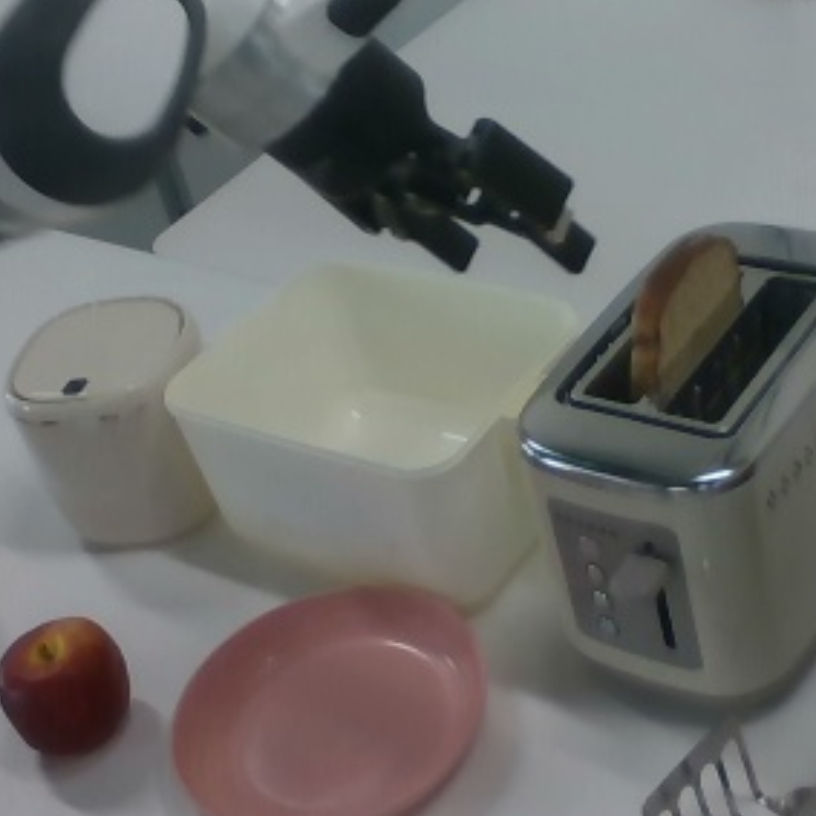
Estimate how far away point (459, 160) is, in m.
0.801
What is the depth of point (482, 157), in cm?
80.0
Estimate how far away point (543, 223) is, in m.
0.820
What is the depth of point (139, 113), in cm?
68.7
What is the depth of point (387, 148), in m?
0.807
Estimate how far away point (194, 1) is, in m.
0.719
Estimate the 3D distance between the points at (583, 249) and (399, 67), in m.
0.128
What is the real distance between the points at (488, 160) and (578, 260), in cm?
8.8
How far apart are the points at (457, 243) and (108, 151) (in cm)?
29.1
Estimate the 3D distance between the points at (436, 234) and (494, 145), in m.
0.131
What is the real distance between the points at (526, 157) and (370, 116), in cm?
7.5
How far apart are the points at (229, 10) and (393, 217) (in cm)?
17.4
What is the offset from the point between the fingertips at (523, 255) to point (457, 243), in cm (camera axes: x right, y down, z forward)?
-3.4, -0.7, 2.8
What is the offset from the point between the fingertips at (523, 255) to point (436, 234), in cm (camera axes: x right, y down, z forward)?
-4.5, -1.1, 1.9
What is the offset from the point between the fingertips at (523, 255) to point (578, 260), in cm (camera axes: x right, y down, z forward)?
2.5, 0.4, -4.6
